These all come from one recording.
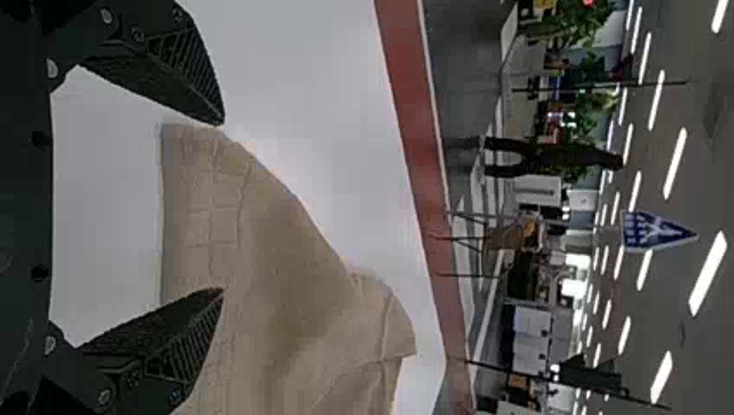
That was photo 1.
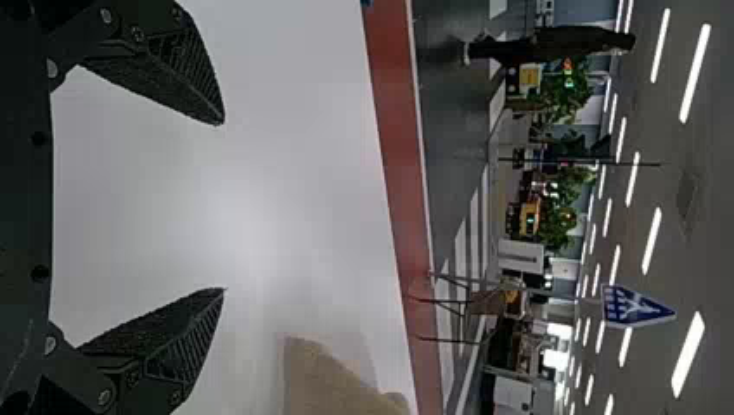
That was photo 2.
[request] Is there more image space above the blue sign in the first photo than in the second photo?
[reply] no
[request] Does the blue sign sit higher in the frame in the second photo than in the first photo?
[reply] no
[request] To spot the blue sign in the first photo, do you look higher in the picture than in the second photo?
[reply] yes
